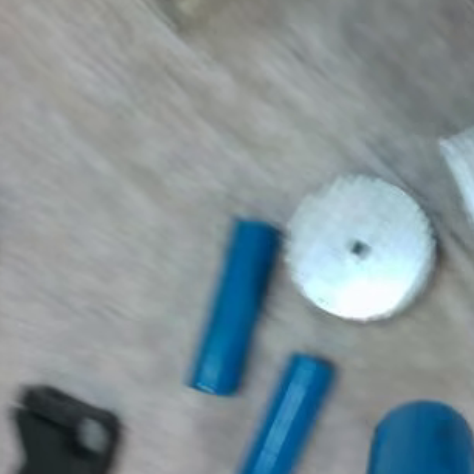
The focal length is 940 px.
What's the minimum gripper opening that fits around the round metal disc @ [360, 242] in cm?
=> 5.0
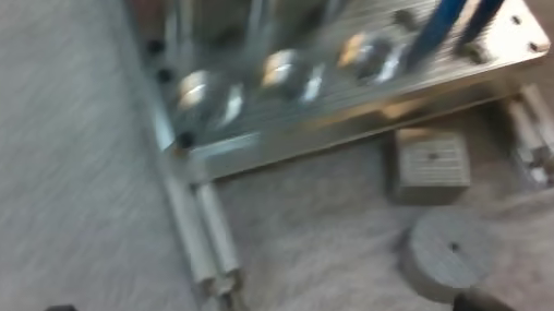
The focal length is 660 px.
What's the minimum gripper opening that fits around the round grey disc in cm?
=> 5.2
